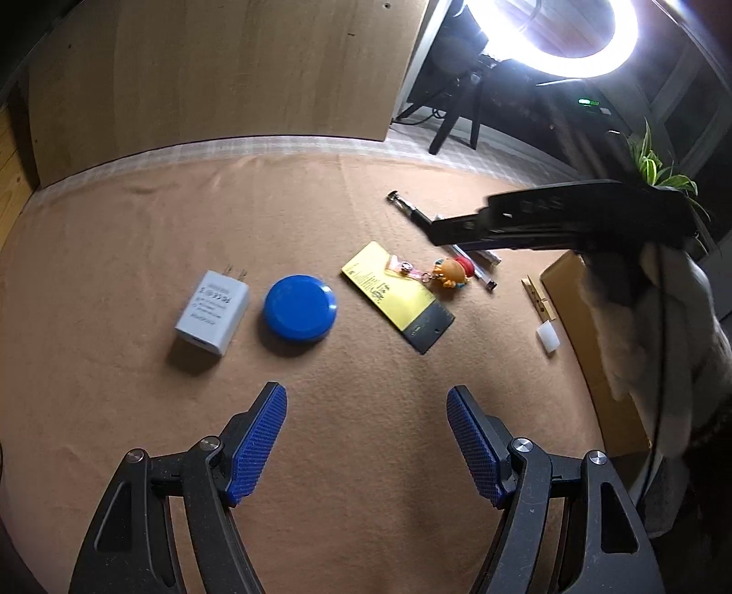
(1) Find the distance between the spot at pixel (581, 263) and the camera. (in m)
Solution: Roughly 0.24 metres
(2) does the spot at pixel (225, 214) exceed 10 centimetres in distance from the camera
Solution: Yes
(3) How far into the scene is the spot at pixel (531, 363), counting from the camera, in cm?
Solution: Roughly 23 centimetres
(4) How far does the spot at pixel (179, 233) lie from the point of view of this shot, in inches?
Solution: Roughly 8 inches
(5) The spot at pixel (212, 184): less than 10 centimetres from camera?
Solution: No
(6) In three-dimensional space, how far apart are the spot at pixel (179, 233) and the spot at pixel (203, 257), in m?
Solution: Roughly 0.04 metres
